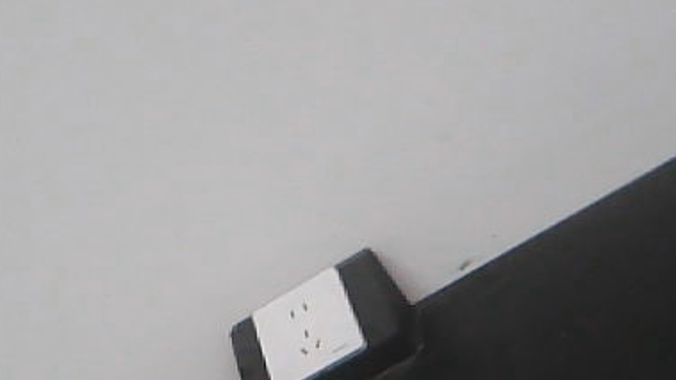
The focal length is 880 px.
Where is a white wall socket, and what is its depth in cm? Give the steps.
Location: (305, 329)
Edges: (262, 355), (353, 305)
Span in pixels = sqrt((353 - 262)^2 + (355 - 305)^2) = 104 px
True span: about 8.6 cm
Distance = focal length * true span / span in pixels = 880 * 8.6 / 104 = 72.8 cm
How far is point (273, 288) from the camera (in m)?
0.741
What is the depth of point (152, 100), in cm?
67.3
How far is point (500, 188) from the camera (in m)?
0.696
